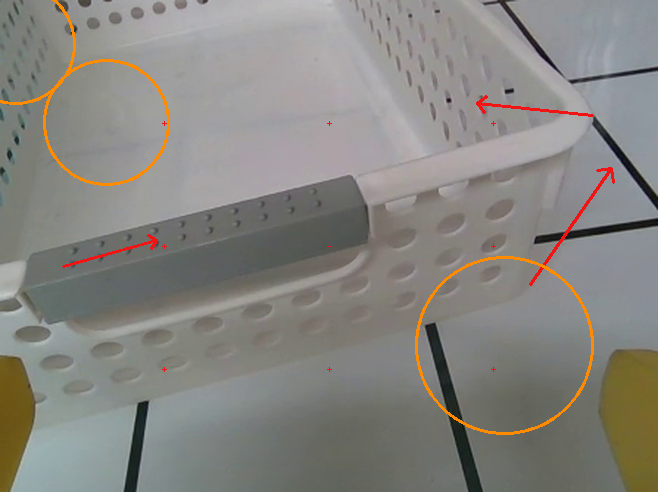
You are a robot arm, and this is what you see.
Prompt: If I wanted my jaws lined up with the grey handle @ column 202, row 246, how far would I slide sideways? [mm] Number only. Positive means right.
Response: -25

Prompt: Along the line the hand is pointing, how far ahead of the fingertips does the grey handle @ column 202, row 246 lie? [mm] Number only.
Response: 44

